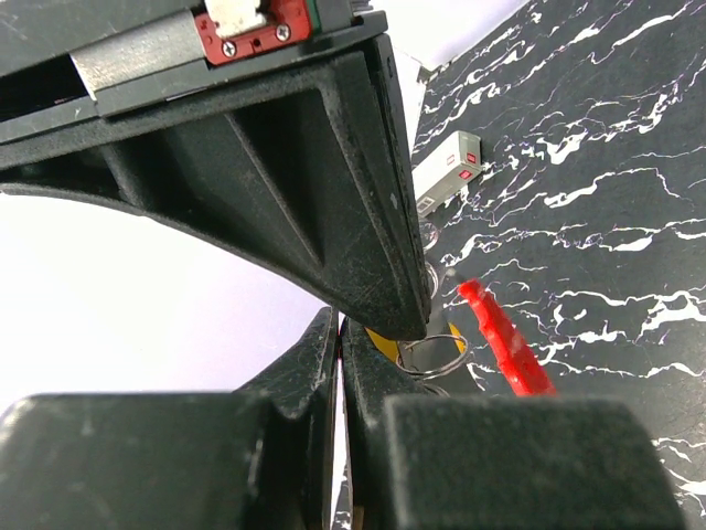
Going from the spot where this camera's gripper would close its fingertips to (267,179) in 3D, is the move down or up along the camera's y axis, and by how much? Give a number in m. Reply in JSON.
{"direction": "up", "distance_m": 0.039}

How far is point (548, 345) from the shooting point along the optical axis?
0.354 m

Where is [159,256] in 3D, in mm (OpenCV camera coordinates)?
(-239, -15, 555)

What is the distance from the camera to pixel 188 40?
72mm

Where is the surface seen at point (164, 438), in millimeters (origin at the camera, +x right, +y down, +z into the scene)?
(-13, 13, 32)

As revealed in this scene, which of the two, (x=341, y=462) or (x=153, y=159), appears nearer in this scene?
(x=153, y=159)

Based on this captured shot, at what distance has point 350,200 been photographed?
0.102 m

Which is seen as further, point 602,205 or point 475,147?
point 475,147

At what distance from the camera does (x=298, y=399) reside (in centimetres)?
7.5

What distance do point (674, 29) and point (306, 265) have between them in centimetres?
39.7

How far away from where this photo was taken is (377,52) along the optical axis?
0.095 m

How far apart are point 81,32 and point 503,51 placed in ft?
1.904

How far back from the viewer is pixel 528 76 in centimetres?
48.2

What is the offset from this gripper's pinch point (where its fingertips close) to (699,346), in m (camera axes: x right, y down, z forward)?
(0.217, 0.028, 0.109)

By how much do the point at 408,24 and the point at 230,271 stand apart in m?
0.480

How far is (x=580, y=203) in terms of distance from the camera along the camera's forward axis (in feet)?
1.207

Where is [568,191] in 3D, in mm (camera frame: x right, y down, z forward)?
(200, -68, 384)

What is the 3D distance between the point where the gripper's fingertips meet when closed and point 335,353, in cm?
3.1

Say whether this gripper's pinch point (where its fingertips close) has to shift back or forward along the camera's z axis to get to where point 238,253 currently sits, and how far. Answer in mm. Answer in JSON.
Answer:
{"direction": "back", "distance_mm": 34}

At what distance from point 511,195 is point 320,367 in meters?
0.410

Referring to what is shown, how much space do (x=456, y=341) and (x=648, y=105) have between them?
26.8 cm

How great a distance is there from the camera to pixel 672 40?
33.8cm

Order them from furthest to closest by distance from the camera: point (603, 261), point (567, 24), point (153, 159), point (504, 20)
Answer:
point (504, 20), point (567, 24), point (603, 261), point (153, 159)

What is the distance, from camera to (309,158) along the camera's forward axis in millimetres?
98

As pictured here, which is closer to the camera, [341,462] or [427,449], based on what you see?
[427,449]

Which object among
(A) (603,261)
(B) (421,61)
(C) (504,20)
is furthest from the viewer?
(B) (421,61)

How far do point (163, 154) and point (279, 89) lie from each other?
44mm
